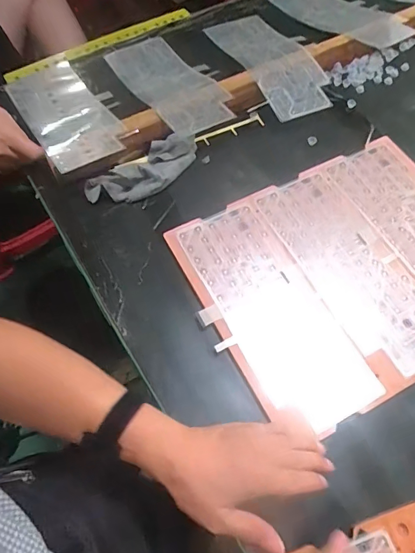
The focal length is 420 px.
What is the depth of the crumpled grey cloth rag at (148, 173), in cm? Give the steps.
Edges: (91, 203), (195, 142)
Real span ≈ 18.4 cm
Span in pixels = √((195 − 91)² + (203 − 142)²) = 121 px
Depth = focal length × real span / span in pixels = 420 × 18.4 / 121 = 63.9 cm
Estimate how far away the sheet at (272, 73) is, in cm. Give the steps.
Edges: (236, 20), (315, 112)
Real span ≈ 22.5 cm
Span in pixels = √((315 − 236)² + (112 − 20)²) = 121 px
Depth = focal length × real span / span in pixels = 420 × 22.5 / 121 = 78.1 cm
